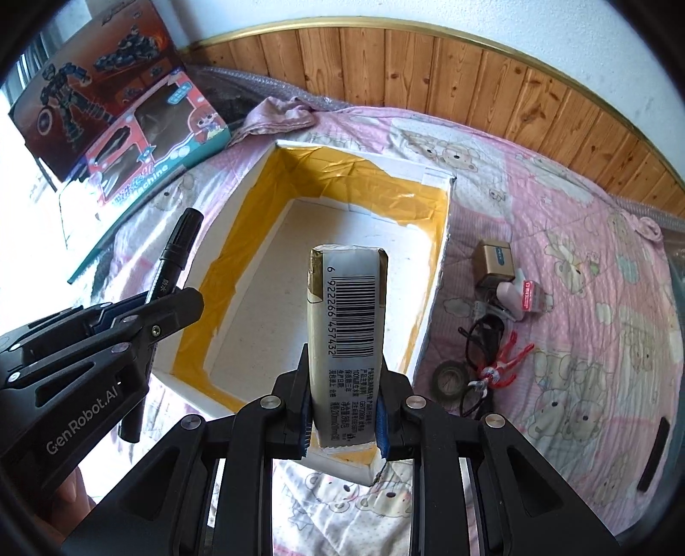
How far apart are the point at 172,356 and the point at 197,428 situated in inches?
8.10

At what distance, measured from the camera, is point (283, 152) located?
0.957ft

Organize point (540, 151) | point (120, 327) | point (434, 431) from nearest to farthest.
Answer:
point (434, 431) < point (120, 327) < point (540, 151)

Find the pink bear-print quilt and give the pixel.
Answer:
(578, 300)

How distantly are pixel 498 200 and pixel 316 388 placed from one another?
418mm

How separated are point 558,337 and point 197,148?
64.4cm

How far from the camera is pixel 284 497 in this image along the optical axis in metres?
0.22

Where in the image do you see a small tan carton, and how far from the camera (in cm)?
[492, 259], 27.8 cm

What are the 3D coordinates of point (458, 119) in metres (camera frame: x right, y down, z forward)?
(0.242, -0.332, 0.422)

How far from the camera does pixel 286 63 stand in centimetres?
40.8

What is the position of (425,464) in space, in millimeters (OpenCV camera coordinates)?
(21, 45, 51)

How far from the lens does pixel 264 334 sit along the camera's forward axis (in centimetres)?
30.3

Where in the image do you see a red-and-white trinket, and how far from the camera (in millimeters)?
(501, 368), 233 millimeters

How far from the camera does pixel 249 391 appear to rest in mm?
274

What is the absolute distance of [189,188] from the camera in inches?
15.47

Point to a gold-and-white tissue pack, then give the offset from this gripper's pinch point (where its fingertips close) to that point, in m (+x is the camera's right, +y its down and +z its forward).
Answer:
(349, 334), offset (0.002, -0.021, -0.049)

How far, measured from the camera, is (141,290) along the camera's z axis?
1.118ft

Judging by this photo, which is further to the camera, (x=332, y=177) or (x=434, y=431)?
(x=332, y=177)

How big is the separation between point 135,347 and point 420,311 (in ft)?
0.91

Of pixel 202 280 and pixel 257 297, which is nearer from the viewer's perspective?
pixel 202 280

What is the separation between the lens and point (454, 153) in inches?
16.15
